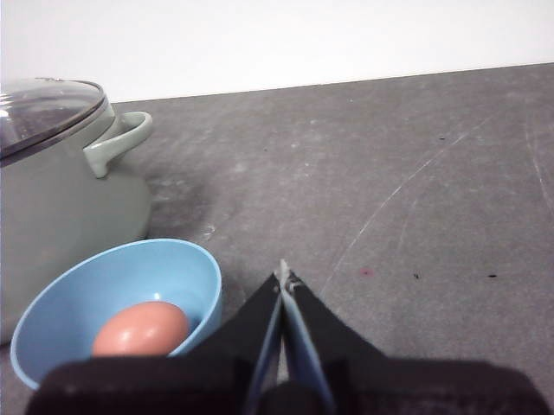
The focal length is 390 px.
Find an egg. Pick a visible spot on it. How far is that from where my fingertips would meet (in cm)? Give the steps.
Where the fingertips would meet: pixel (283, 281), depth ≈ 13.4 cm
Egg: pixel (151, 328), depth ≈ 24.2 cm
Forward = object depth − fingertip depth = 24.2 − 13.4 = 10.8 cm
Right of the fingertips ≈ -8.2 cm
Down from the fingertips ≈ 5.0 cm
Distance = √(forward² + right² + down²) = √(10.8² + (-8.2)² + 5.0²) = 14.5 cm
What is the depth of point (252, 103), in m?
0.710
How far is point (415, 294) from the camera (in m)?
0.281
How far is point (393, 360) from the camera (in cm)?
5.8
